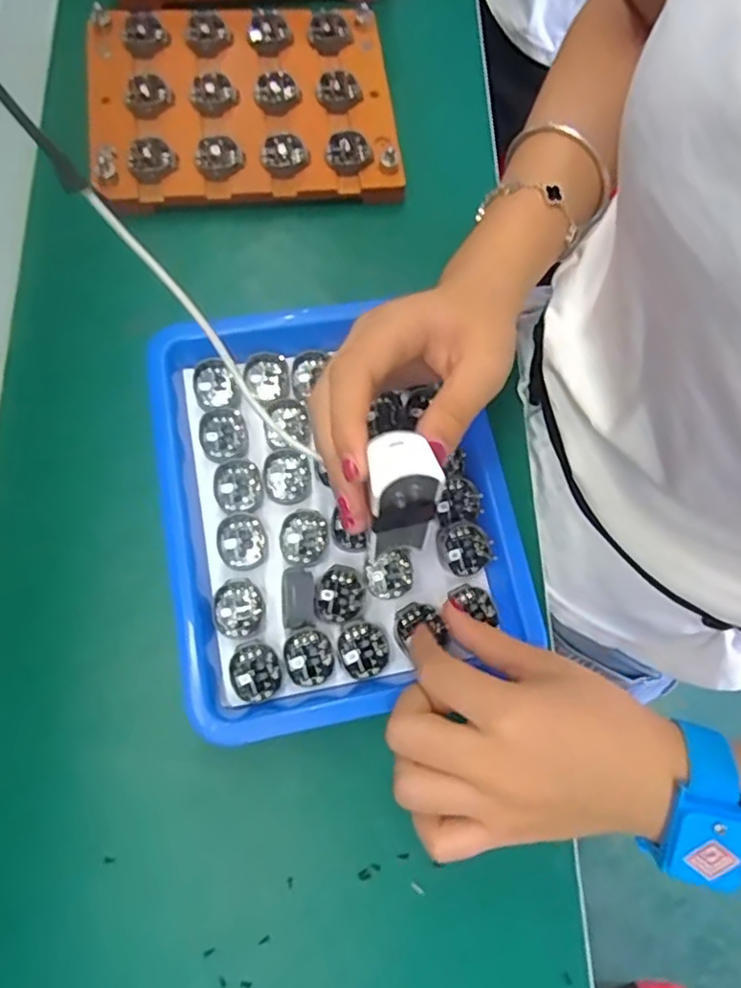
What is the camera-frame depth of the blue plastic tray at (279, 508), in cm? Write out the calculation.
Opposite edges: (320, 306), (371, 715)
Actual size across the line of sight ≈ 21.8 cm
Size in the image = √((371 − 320)² + (715 − 306)²) = 412 px
Focal length ≈ 650 px
Distance from the camera = focal length × actual size ÷ size in the image = 650 × 21.8 ÷ 412 = 34.4 cm
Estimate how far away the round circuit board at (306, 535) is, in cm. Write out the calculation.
Opposite edges: (305, 509), (305, 567)
Actual size across the line of sight ≈ 3.0 cm
Size in the image = 567 − 509 = 58 px
Distance from the camera = focal length × actual size ÷ size in the image = 650 × 3.0 ÷ 58 = 33.6 cm
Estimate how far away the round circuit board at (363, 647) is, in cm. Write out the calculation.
Opposite edges: (363, 621), (363, 680)
Actual size across the line of sight ≈ 3.0 cm
Size in the image = 680 − 621 = 59 px
Distance from the camera = focal length × actual size ÷ size in the image = 650 × 3.0 ÷ 59 = 33.1 cm
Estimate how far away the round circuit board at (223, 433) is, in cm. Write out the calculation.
Opposite edges: (222, 408), (222, 463)
Actual size across the line of sight ≈ 2.9 cm
Size in the image = 463 − 408 = 55 px
Distance from the camera = focal length × actual size ÷ size in the image = 650 × 2.9 ÷ 55 = 34.3 cm
